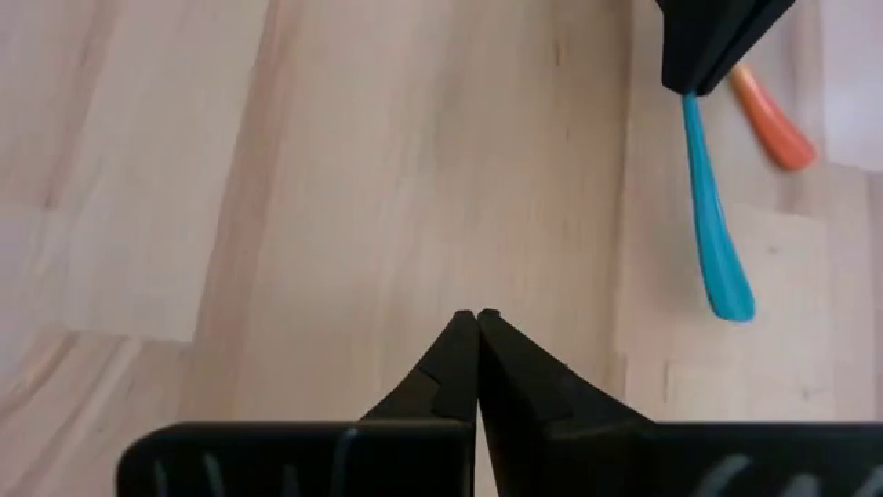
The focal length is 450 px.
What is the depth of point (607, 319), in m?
0.160
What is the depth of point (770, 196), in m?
0.181
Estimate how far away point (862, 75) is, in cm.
20.0
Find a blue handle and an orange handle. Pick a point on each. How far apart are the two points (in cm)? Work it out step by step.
Blue handle: at (713, 220), depth ≈ 16.3 cm
Orange handle: at (770, 123), depth ≈ 18.2 cm
Offset across the image ≈ 5.4 cm
Depth offset = 18.2 − 16.3 = 1.9 cm
Distance = √(offset across the image² + depth offset²) = √(5.4² + 1.9²) = 5.7 cm
